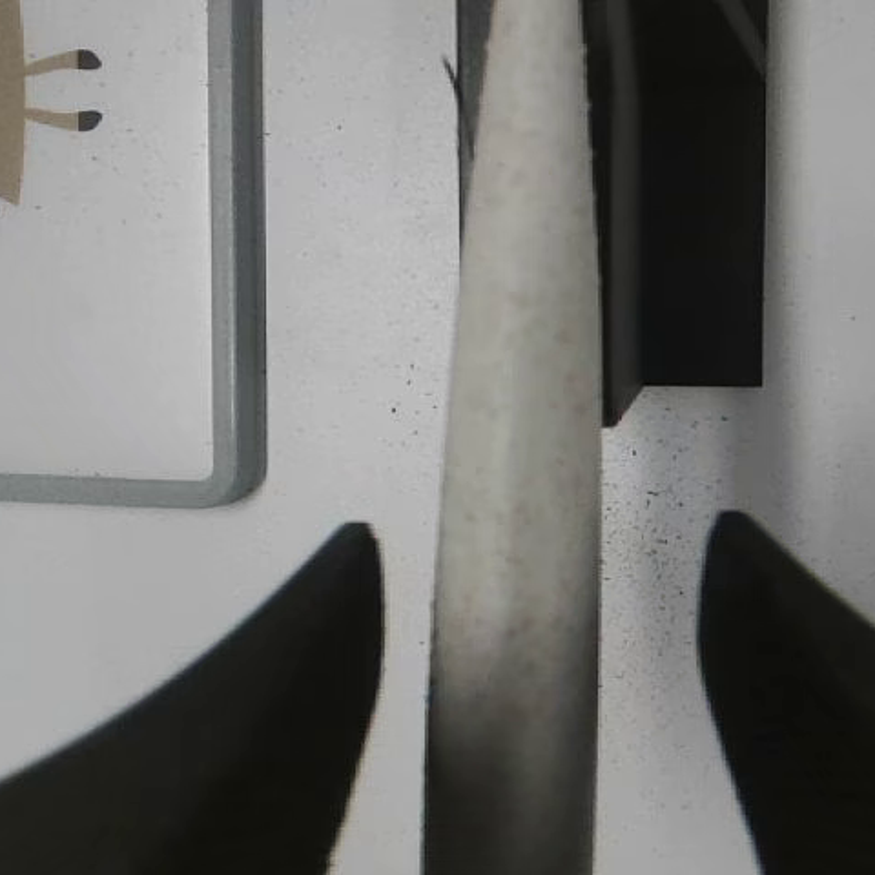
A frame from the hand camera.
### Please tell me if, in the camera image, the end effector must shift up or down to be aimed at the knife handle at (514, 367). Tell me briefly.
Up in the wrist-cam view.

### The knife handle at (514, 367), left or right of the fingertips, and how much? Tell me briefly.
My estimate is 0.3 cm left.

